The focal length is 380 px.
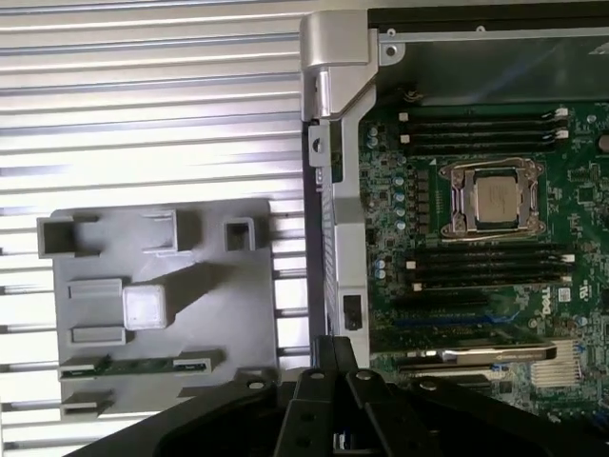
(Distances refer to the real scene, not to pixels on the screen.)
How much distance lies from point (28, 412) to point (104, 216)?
0.712 feet

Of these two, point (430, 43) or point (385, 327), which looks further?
point (385, 327)

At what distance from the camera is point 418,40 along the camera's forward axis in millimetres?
208

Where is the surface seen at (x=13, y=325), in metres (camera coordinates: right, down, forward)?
(-0.298, 0.095, 0.380)

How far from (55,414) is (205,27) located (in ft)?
1.388

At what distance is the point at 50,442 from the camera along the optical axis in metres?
0.380

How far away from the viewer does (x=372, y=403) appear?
9.0 cm

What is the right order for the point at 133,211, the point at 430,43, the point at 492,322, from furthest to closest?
the point at 133,211 → the point at 492,322 → the point at 430,43

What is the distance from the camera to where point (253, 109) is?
1.230 feet

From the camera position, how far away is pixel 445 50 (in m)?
0.226

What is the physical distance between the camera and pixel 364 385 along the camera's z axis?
102 millimetres

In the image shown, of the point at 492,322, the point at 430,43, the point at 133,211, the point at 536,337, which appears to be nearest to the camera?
the point at 430,43

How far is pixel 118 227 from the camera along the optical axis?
0.371 m

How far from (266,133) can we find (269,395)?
313 millimetres

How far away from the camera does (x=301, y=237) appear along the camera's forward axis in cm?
37.7

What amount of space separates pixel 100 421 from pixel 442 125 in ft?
1.478

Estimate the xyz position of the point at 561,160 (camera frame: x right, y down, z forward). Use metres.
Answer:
(0.248, -0.070, 0.356)

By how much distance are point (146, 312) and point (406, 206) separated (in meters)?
0.244

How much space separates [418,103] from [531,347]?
229 mm

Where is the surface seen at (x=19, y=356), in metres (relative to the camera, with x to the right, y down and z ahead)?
(-0.291, 0.127, 0.379)

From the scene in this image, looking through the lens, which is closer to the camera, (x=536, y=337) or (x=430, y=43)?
(x=430, y=43)

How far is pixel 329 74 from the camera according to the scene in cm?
21.0

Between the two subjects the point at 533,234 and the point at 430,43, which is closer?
the point at 430,43
